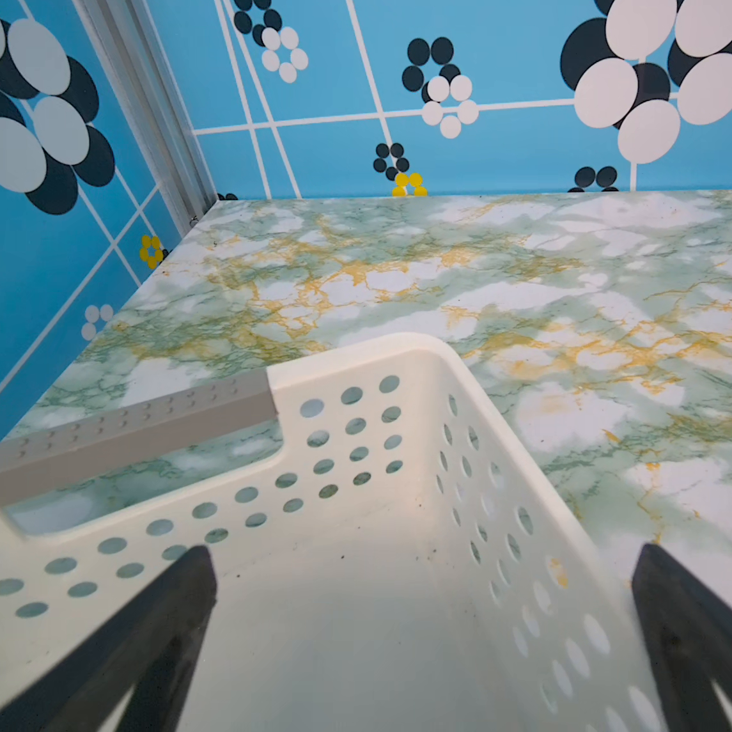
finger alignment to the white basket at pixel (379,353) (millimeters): left 13, then up 7
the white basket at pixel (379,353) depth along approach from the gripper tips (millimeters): 78
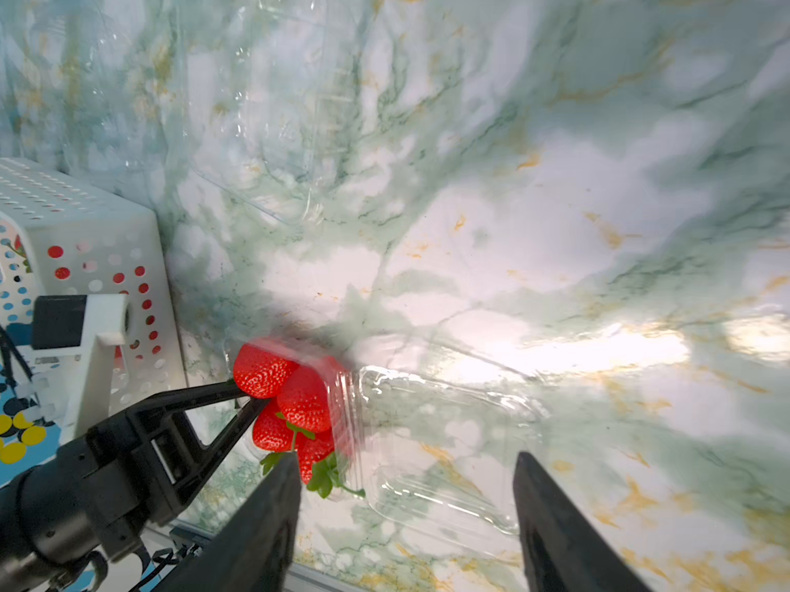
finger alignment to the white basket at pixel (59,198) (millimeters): left 257, then up 20
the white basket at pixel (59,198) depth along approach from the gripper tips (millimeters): 194
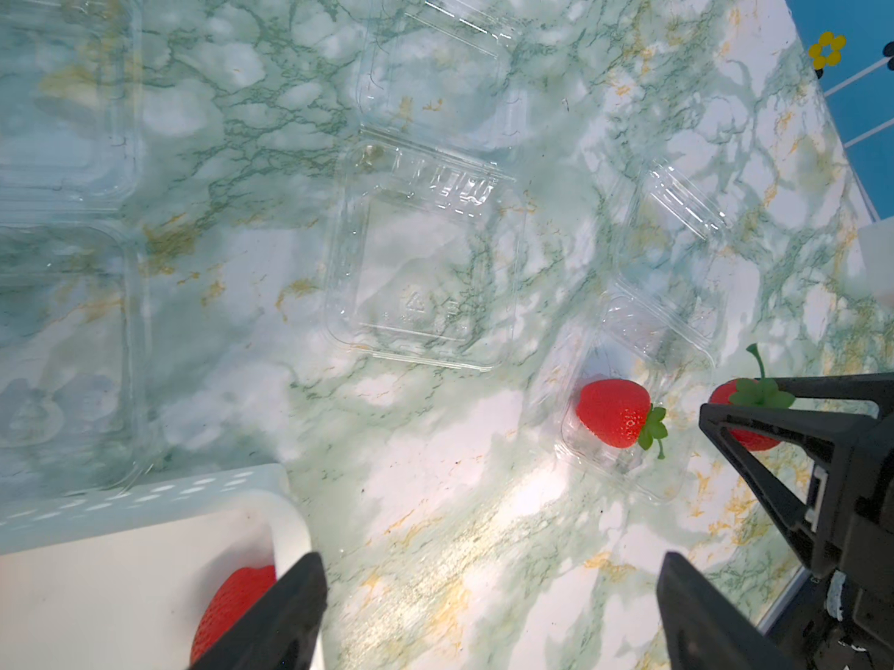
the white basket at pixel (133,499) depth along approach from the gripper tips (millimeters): 74
